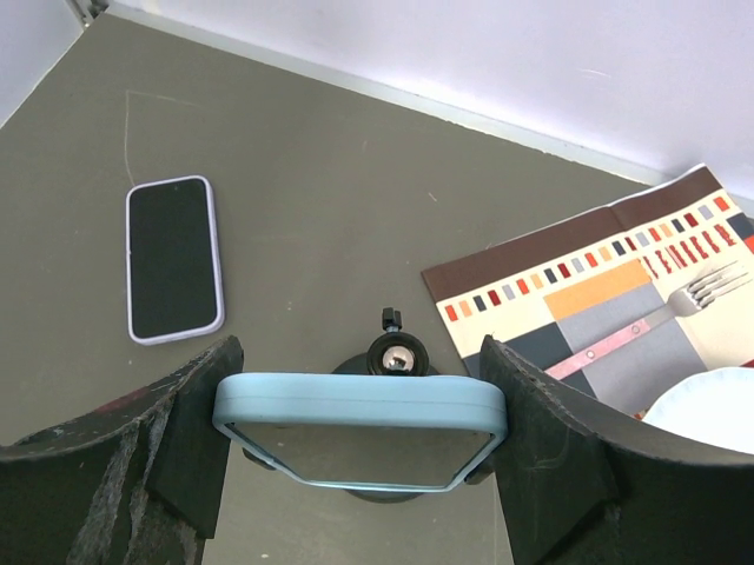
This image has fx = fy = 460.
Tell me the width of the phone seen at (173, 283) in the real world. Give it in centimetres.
Just about 7.7 centimetres.
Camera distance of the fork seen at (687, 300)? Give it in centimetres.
Depth: 39.9 centimetres.
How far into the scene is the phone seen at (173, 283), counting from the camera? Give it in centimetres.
Maybe 38.5 centimetres.
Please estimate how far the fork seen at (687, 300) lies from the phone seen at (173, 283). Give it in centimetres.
Best guess: 44.2 centimetres.
